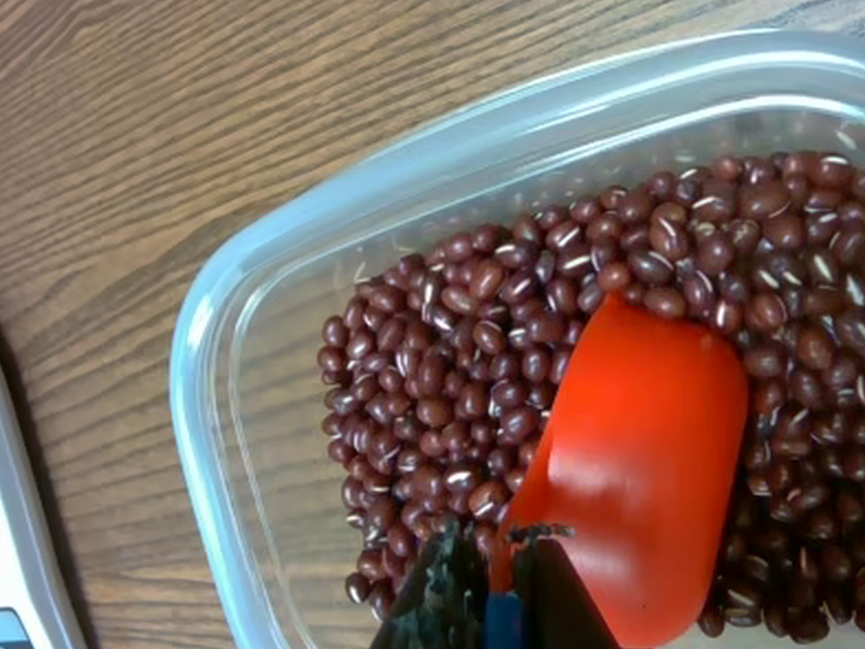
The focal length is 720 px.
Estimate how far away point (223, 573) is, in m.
0.15
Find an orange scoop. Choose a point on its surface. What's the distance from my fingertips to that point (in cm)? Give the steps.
Where the fingertips would meet: at (515, 574), depth ≈ 9.5 cm
Orange scoop: at (628, 480), depth ≈ 11.8 cm
Ahead = object depth - fingertip depth = 11.8 - 9.5 = 2.3 cm
Right of the fingertips ≈ 1.8 cm
Down from the fingertips ≈ -0.7 cm
Distance = √(ahead² + right² + down²) = √(2.3² + 1.8² + (-0.7)²) = 3.0 cm
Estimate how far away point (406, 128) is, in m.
0.20
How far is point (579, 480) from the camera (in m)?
0.12
